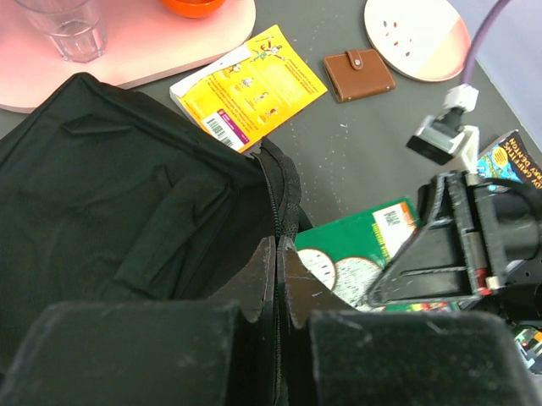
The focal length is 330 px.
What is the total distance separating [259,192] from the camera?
40.2 cm

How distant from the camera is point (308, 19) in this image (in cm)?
55.3

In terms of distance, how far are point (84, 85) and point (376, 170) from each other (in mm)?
403

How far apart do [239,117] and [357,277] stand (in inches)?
11.40

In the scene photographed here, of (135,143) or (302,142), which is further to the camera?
(302,142)

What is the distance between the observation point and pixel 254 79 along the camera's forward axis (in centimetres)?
48.3

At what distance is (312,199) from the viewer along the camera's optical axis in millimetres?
470

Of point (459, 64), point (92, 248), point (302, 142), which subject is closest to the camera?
point (92, 248)

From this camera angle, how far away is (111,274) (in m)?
0.356

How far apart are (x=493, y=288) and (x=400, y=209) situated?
0.089m

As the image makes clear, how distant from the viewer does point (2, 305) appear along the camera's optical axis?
314 mm

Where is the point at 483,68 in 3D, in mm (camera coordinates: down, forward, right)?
(-252, 613, 389)

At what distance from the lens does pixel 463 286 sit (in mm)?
247

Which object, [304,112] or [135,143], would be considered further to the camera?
[304,112]

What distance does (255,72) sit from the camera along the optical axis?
486mm

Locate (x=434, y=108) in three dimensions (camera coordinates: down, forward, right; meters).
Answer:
(-0.162, 0.561, 0.271)

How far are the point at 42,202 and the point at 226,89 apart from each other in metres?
0.269

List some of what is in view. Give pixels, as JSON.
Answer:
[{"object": "glass", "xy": [73, 30]}]
